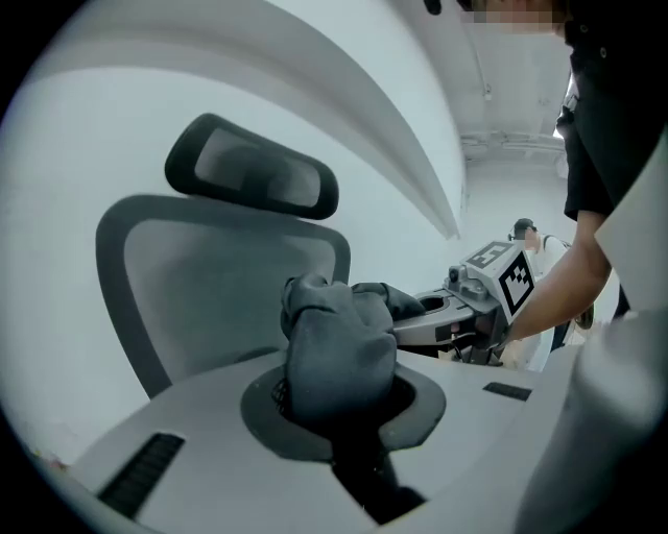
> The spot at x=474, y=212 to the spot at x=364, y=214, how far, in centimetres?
296.5 cm
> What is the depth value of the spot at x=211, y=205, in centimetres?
21.8 cm
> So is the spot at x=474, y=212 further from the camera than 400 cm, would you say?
No
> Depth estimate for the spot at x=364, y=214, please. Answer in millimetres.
591 mm
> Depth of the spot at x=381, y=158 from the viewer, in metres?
0.610 m
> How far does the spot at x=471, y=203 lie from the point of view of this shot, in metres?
2.210 m
